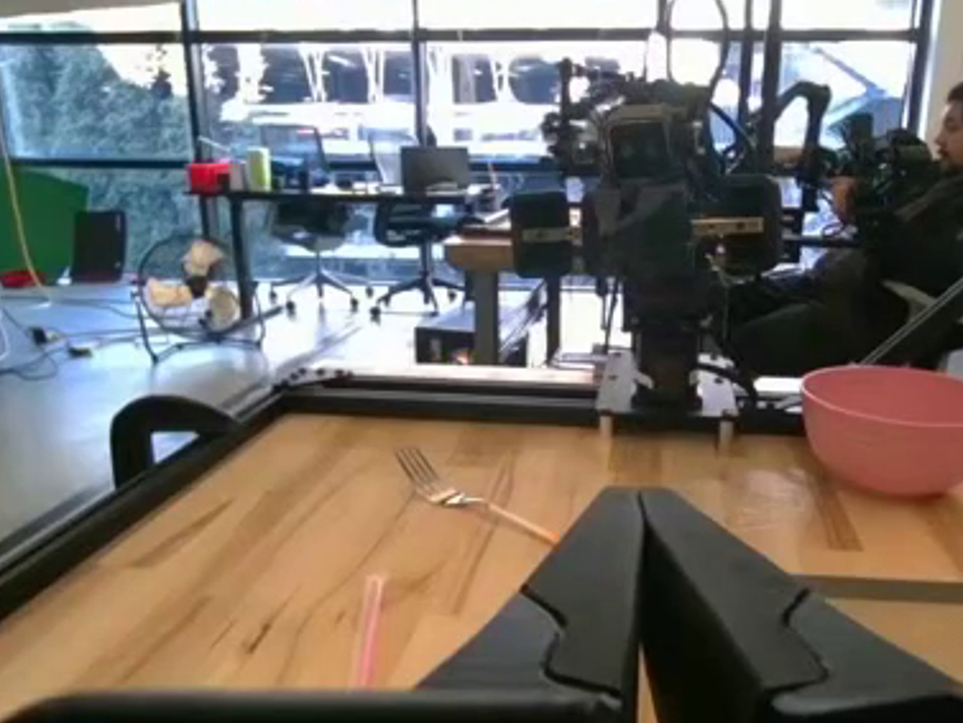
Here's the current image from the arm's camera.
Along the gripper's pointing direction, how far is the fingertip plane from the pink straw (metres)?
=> Around 0.336 metres
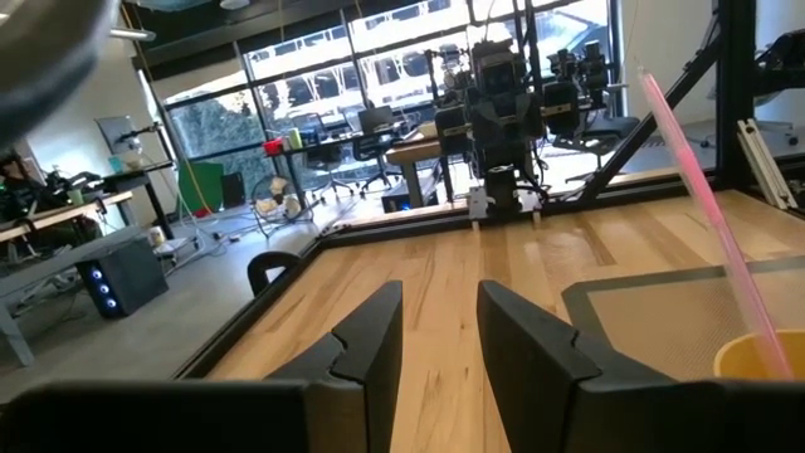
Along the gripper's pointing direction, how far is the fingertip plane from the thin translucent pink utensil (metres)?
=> Around 0.069 metres
